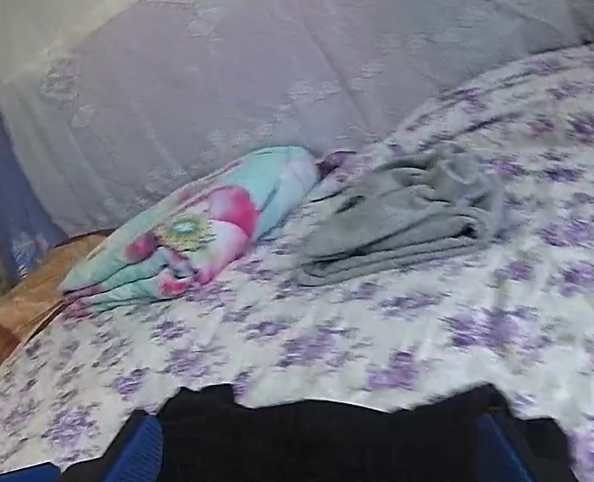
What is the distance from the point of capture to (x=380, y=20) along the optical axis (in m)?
0.815

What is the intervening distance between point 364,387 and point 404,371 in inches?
1.18

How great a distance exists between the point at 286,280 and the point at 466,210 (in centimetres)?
25.0

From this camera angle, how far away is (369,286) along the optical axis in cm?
49.1

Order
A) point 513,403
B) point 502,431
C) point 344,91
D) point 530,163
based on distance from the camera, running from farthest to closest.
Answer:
point 344,91, point 530,163, point 513,403, point 502,431

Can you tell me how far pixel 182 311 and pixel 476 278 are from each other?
0.384 metres

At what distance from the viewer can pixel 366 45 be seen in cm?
85.1

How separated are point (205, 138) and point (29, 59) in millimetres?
658

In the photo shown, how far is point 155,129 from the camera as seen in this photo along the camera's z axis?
1122 mm

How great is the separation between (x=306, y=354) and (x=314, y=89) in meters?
0.673

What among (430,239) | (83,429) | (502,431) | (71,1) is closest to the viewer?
(502,431)

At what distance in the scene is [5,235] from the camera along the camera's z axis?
1645mm

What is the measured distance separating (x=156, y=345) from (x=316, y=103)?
23.96 inches

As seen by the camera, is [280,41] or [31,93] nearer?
[280,41]

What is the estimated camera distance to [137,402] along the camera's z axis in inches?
17.71

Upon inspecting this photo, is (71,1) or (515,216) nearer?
(515,216)

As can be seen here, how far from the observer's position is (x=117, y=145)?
3.891 ft

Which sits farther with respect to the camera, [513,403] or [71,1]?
[71,1]

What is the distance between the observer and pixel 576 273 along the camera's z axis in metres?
0.340

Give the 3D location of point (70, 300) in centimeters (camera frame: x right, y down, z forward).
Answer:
(-47.6, 11.4, 91.4)

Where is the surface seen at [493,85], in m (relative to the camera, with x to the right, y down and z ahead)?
(0.325, -0.268, 0.721)

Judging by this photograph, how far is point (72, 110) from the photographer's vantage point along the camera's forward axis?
1180mm

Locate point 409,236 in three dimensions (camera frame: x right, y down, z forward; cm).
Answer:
(12.1, -0.6, 50.8)
